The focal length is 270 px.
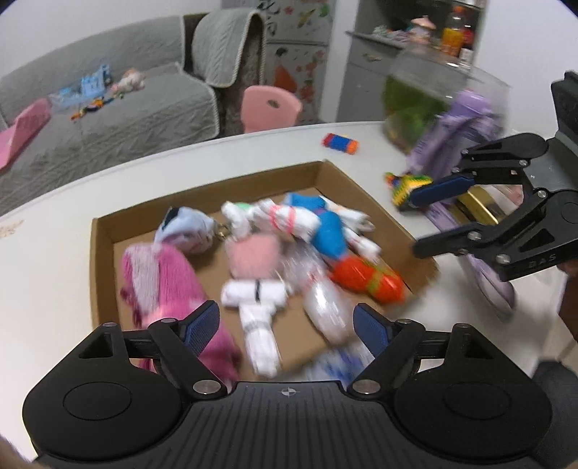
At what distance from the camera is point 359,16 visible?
0.955m

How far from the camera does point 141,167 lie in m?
0.408

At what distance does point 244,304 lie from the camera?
235mm

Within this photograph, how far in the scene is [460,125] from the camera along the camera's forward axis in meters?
0.305

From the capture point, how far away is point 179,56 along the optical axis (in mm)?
1127

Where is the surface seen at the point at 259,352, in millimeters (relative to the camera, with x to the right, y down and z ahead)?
(-23, 86, 199)

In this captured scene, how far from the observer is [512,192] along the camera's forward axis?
0.343 metres

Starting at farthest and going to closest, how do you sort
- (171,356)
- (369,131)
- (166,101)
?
1. (166,101)
2. (369,131)
3. (171,356)

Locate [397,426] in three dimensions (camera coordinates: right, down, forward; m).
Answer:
(0.022, 0.037, 0.042)

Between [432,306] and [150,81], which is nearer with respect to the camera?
[432,306]

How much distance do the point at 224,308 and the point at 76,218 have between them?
28.7cm

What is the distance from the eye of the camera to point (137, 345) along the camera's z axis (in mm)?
80

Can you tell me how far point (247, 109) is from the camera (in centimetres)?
85.0

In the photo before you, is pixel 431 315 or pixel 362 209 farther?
pixel 362 209

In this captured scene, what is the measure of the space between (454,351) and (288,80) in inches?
59.36

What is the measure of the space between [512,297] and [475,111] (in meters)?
0.267

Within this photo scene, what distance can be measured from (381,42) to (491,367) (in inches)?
52.46
